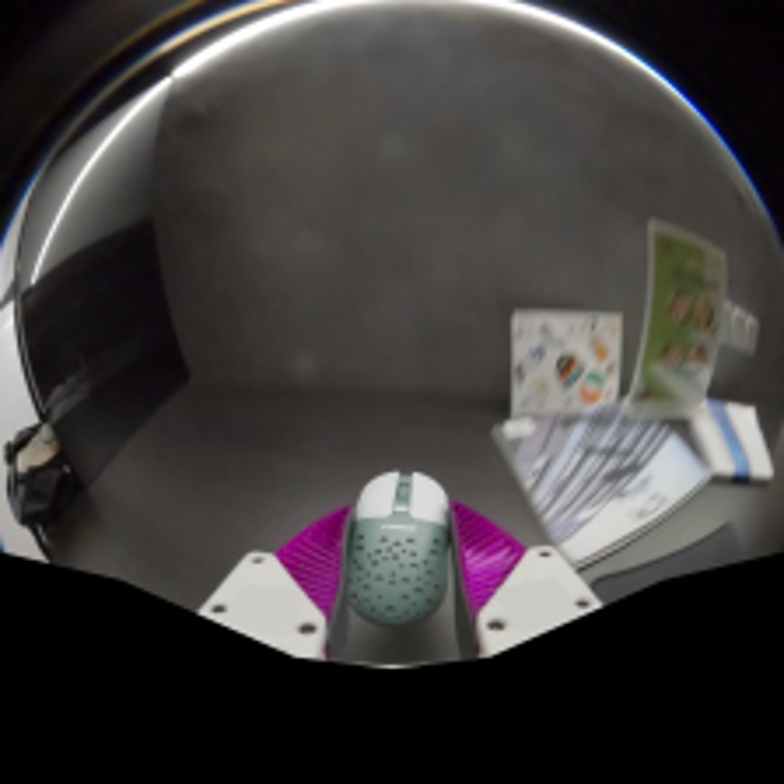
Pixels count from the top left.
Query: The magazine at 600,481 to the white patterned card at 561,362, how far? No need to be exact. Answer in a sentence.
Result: My estimate is 19 centimeters.
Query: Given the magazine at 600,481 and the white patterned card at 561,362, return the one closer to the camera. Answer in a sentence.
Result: That would be the magazine.
